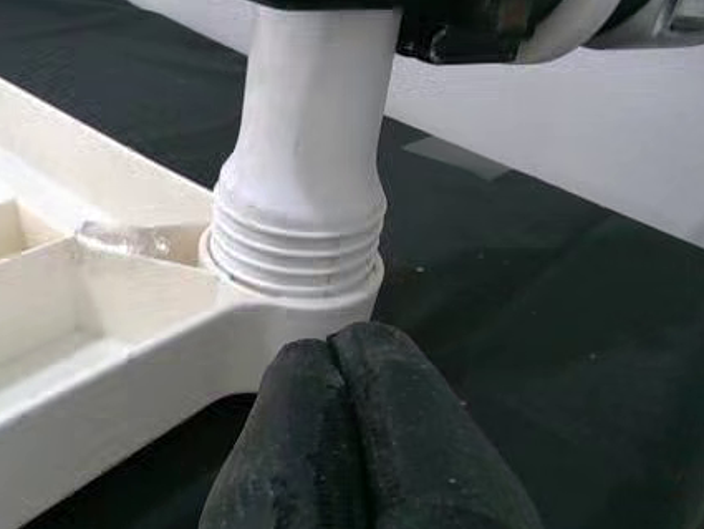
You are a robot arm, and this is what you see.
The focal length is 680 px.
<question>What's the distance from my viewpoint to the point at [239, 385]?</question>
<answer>It's about 211 millimeters away.</answer>
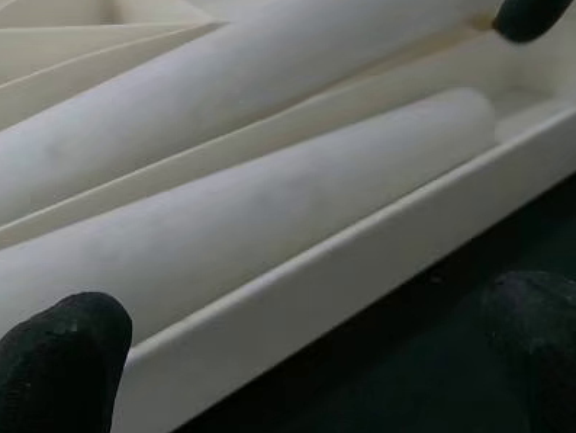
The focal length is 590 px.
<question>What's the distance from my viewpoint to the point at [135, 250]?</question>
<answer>It's about 135 millimeters away.</answer>
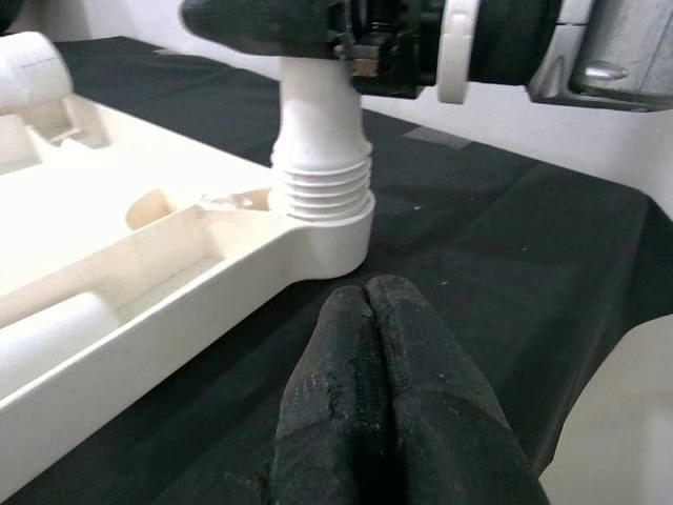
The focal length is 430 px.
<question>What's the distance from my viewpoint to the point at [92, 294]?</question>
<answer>It's about 182 millimeters away.</answer>
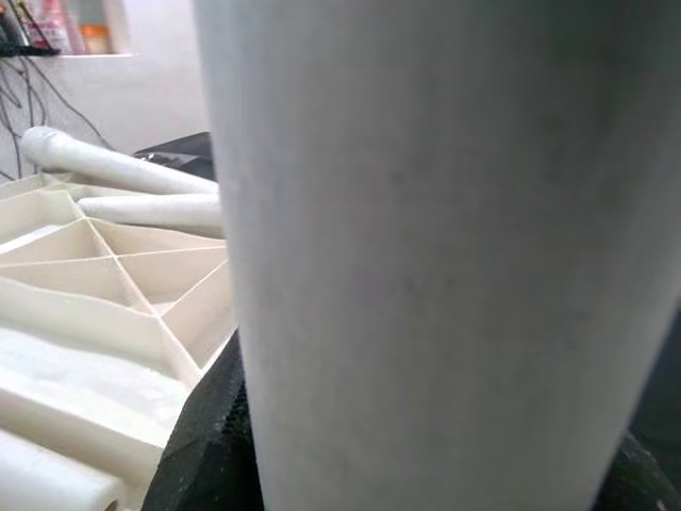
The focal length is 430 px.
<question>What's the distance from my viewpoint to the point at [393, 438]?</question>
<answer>It's about 56 millimeters away.</answer>
